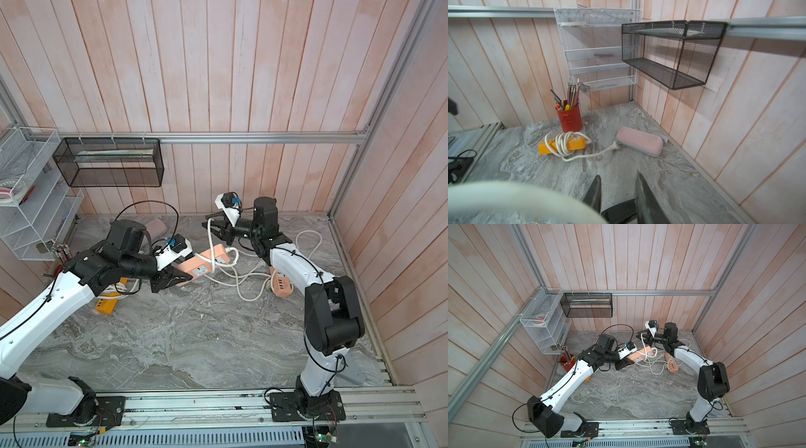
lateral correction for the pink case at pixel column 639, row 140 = right
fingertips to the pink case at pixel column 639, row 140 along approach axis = 308 mm
